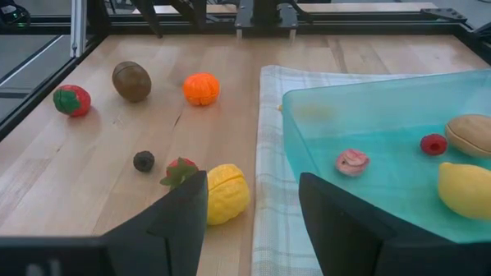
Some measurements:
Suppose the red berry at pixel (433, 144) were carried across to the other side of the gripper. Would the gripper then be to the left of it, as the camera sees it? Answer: no
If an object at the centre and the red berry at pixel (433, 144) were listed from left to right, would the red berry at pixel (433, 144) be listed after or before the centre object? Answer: after
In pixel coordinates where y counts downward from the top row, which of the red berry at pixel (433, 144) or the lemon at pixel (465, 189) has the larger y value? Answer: the lemon
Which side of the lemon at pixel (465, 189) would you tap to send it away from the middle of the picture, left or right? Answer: left
